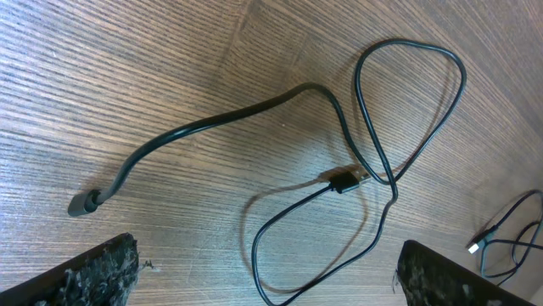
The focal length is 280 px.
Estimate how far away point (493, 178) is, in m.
0.323
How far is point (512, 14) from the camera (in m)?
0.218
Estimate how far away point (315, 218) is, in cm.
21.6
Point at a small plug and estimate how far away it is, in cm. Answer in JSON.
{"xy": [83, 205], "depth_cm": 13.7}
